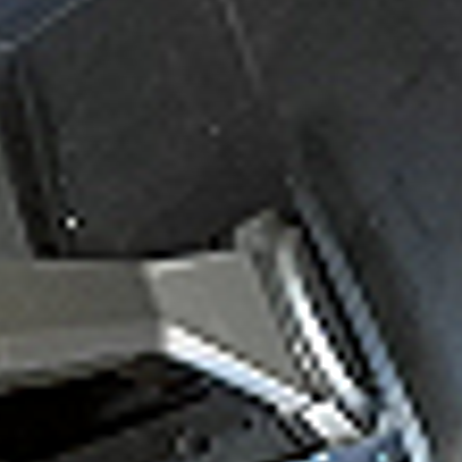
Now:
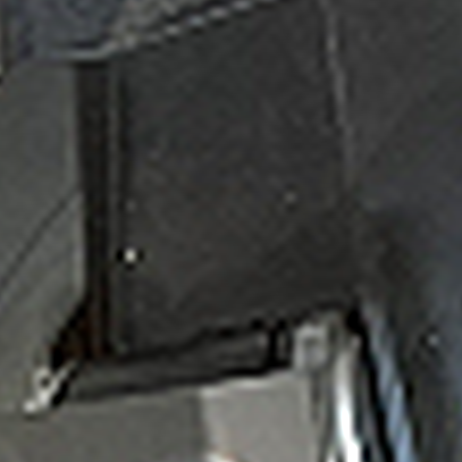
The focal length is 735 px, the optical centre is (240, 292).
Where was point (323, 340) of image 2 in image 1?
[260, 229]
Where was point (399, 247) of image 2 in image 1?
[318, 143]
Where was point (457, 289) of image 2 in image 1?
[381, 167]
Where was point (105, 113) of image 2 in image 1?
[18, 99]
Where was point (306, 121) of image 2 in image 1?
[210, 57]
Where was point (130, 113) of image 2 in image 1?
[43, 94]
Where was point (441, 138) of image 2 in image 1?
[334, 33]
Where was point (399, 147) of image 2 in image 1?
[298, 51]
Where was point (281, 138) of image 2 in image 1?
[190, 79]
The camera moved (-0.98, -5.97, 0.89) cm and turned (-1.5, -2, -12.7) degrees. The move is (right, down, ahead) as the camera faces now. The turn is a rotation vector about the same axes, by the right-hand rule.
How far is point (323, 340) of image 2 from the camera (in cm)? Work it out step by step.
Match in image 1: (260, 229)
Lens distortion: small
Corrected for the turn = (260, 229) rotated by (1.5, 2, 12.7) degrees = (301, 218)
Parallax in y = 218 - 340 = -122 px
Pixels from centre = 218 - 292 = -74 px
Depth = (focal length * move down - pixels from centre * move ahead) / parallax = (735 * (-5.97) - (-74) * 0.89) / (-122) = (-4387.95 - (-65.86)) / (-122) = -4322.09 / (-122) = 35.4 cm
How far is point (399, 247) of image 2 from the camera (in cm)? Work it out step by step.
Match in image 1: (318, 143)
Lens distortion: small
Corrected for the turn = (318, 143) rotated by (1.5, 2, 12.7) degrees = (378, 146)
Parallax in y = 146 - 247 = -101 px
Pixels from centre = 146 - 292 = -146 px
Depth = (focal length * move down - pixels from centre * move ahead) / parallax = (735 * (-5.97) - (-146) * 0.89) / (-101) = (-4387.95 - (-129.94)) / (-101) = -4258.01 / (-101) = 42.2 cm
